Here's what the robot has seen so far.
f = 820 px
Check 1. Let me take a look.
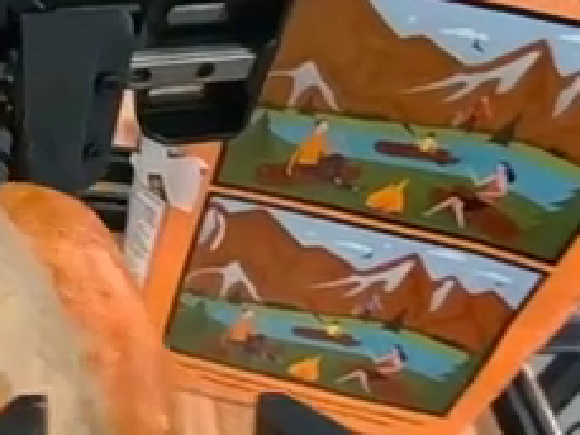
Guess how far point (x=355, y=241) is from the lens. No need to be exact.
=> 16 in
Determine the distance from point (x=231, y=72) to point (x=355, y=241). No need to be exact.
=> 7 in
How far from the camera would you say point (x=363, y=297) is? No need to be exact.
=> 17 in
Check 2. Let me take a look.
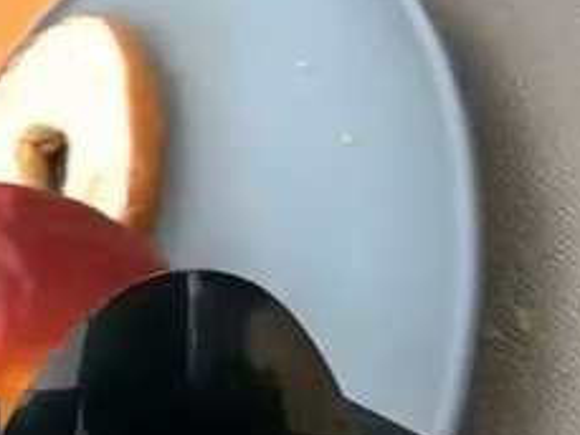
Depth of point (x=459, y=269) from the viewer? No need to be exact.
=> 6 in
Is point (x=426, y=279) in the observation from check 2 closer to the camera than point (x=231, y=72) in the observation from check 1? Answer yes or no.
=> Yes
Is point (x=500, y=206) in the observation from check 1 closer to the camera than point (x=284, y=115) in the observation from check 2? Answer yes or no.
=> No
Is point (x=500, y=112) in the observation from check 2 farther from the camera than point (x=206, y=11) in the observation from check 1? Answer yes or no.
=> No
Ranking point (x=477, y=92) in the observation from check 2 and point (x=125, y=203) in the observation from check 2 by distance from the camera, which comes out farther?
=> Point (x=125, y=203) in the observation from check 2
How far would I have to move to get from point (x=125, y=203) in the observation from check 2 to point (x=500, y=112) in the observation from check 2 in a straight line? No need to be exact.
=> 4 in
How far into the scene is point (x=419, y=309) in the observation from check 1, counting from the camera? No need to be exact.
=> 17 in
